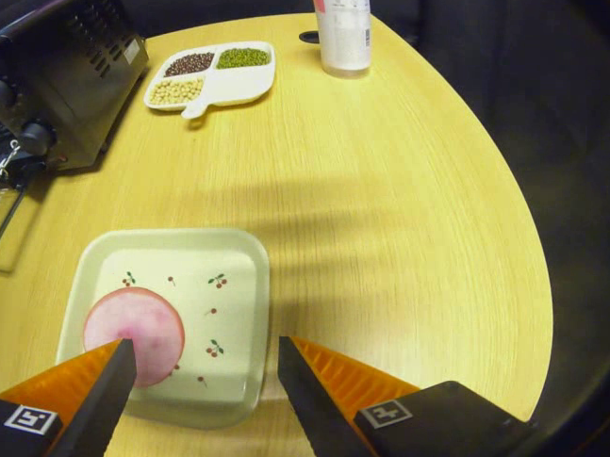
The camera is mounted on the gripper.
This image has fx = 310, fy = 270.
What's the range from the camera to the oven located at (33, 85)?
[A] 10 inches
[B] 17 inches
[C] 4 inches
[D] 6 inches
D
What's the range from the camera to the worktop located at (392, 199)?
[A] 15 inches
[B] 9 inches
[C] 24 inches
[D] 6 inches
B
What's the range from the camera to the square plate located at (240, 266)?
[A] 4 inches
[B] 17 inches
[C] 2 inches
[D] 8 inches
D
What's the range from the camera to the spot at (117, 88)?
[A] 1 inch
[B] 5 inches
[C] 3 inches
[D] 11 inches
D
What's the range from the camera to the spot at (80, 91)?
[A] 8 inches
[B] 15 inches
A
